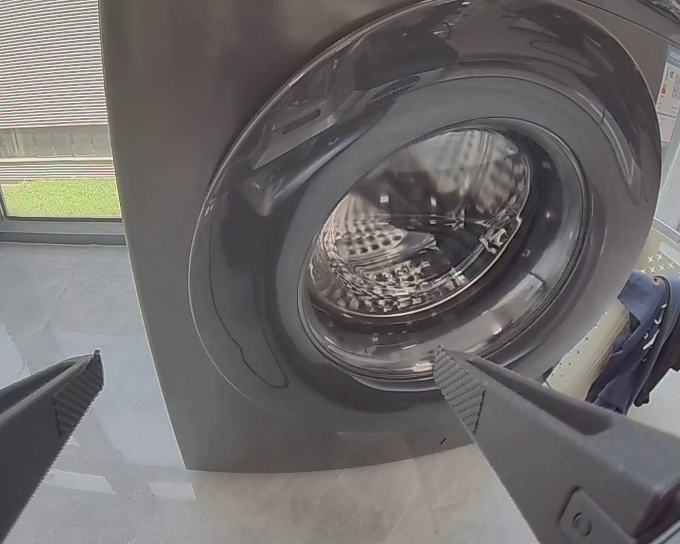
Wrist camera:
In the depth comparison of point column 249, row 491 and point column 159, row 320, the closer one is point column 159, row 320.
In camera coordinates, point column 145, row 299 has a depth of 11.8 inches.
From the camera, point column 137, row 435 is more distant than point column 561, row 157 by 11.0 inches.
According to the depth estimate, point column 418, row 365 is 17.5 inches from the camera.
